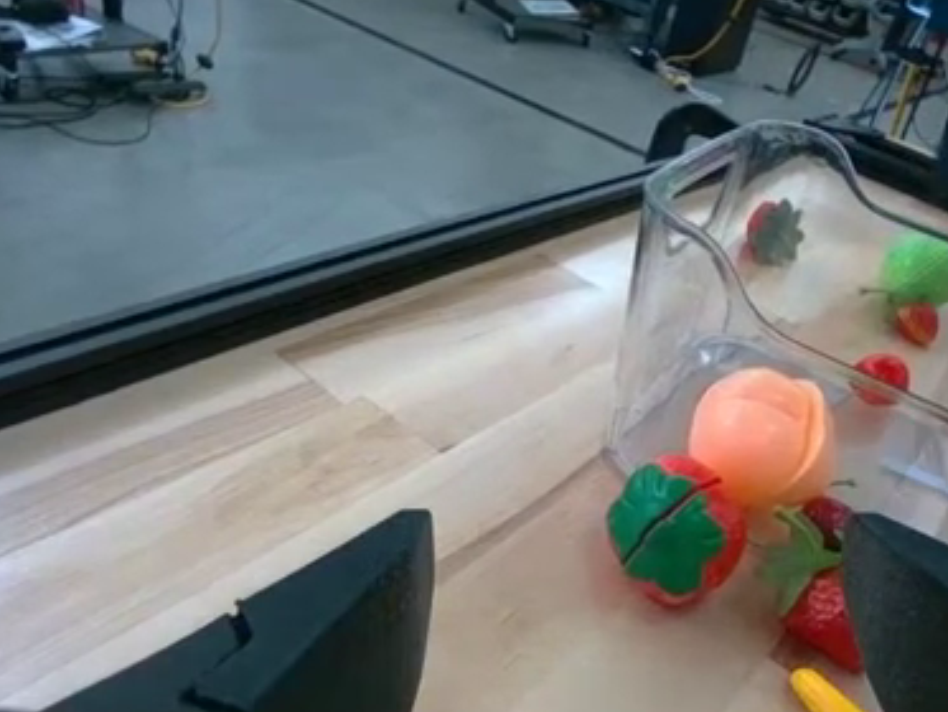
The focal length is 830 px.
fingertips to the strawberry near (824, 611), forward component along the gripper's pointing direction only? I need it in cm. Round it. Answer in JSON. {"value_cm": 14}
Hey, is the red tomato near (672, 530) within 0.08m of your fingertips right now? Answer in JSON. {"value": false}
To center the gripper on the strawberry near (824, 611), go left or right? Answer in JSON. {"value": "right"}
